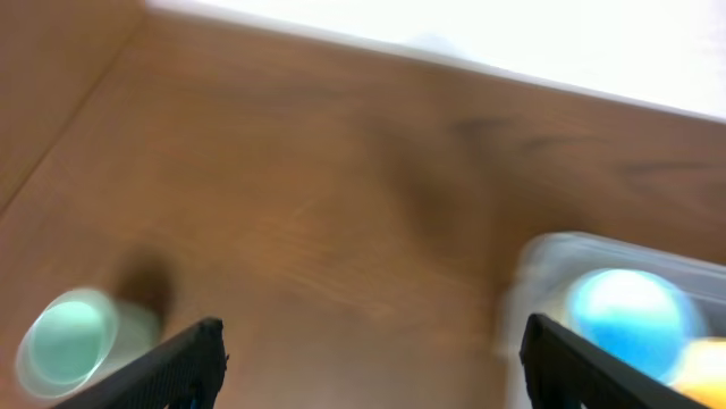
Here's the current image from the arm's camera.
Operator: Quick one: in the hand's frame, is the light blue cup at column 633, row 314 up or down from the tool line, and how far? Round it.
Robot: down by 0.12 m
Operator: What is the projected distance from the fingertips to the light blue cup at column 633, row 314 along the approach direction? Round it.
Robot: about 0.13 m
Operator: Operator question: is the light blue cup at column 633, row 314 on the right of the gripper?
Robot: yep
